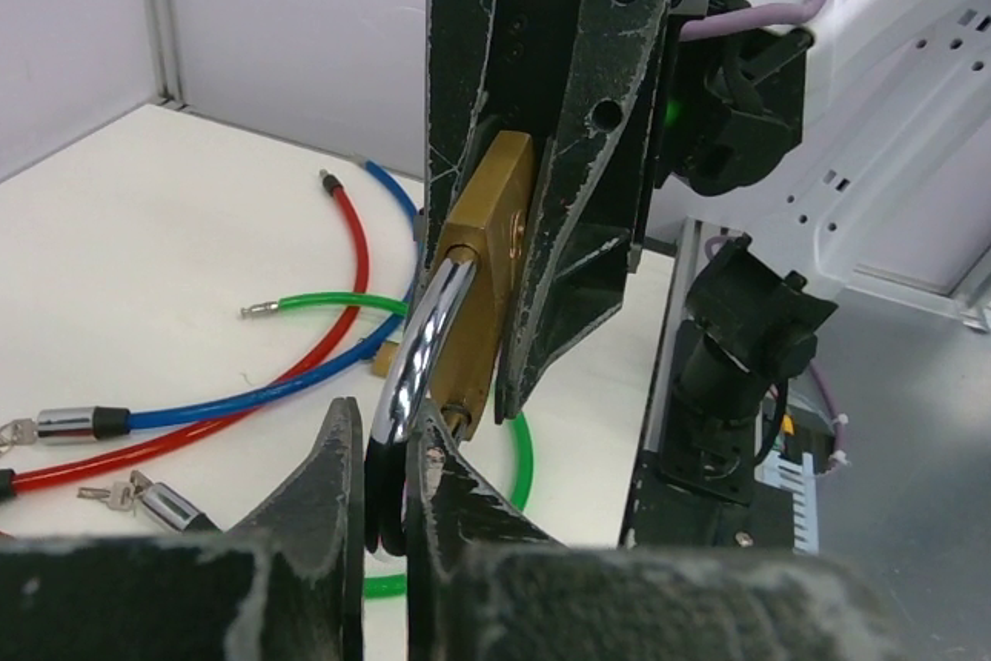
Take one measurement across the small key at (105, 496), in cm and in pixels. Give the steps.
Actual size ≈ 3.9 cm
Opposite edges: (77, 496), (135, 496)
Size in pixels = 135 − 77 = 58 px
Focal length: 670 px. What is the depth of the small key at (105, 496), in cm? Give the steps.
Depth = focal length × actual size ÷ size in pixels = 670 × 3.9 ÷ 58 = 45.1 cm
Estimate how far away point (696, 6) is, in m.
0.18
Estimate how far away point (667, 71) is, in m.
0.19
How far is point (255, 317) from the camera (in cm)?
59.3
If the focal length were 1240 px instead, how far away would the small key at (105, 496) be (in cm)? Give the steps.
Depth = focal length × actual size ÷ size in pixels = 1240 × 3.9 ÷ 58 = 83.4 cm
